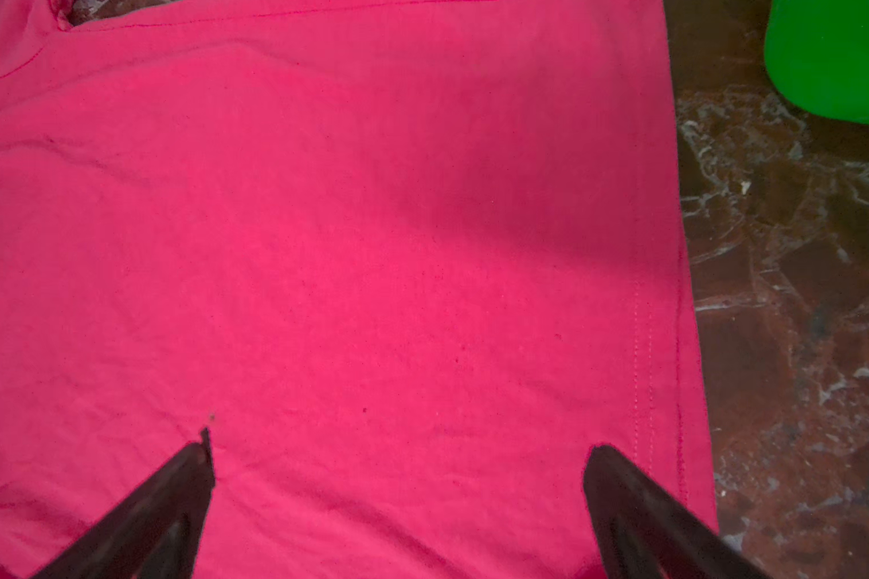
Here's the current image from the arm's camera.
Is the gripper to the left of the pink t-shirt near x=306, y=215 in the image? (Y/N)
N
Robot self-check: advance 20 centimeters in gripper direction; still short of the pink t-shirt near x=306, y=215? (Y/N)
N
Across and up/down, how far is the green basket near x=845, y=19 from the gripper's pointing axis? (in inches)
6.7 inches right; 3.6 inches up
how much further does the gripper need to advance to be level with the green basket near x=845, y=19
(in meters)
0.101 meters
